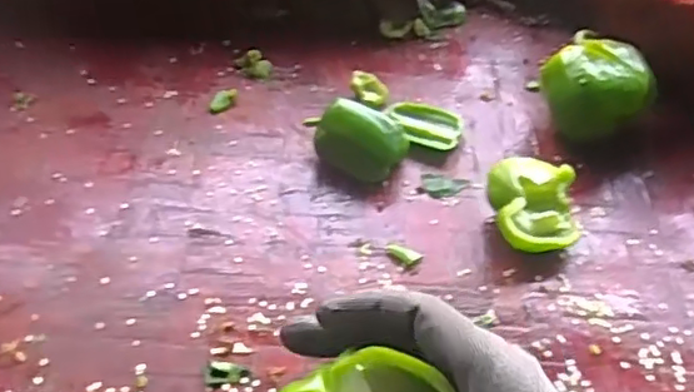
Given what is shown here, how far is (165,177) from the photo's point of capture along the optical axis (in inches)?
23.38

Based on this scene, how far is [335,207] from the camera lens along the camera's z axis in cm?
58.0

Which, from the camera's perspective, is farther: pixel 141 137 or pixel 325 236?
pixel 141 137

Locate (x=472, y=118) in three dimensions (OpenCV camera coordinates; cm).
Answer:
(11.6, -7.2, 65.9)

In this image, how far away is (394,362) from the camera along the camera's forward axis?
27.8 centimetres

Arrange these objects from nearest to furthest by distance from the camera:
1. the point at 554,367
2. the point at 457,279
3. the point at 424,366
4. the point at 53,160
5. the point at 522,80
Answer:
the point at 424,366 < the point at 554,367 < the point at 457,279 < the point at 53,160 < the point at 522,80

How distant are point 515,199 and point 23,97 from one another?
441 mm

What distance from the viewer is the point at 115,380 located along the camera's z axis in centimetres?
47.0

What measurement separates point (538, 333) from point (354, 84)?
28.5cm

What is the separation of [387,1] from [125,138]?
31.6cm

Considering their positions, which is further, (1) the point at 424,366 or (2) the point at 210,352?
(2) the point at 210,352

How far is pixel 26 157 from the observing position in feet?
1.990

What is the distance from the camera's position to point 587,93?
59.2cm

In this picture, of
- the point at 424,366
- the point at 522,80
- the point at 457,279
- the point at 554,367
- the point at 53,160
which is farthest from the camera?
the point at 522,80

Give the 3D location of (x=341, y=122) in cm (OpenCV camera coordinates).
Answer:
(-0.4, -6.0, 58.2)

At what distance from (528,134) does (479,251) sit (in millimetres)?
153

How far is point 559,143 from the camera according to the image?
0.633m

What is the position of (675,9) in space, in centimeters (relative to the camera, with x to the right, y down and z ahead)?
(28.9, -16.4, 61.8)

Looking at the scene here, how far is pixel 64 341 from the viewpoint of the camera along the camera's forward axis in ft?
1.601

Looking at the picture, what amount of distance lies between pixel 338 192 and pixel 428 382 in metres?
0.324

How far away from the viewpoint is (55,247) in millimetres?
544

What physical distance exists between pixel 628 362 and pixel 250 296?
0.884 ft

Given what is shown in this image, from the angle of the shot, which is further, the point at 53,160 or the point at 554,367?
the point at 53,160
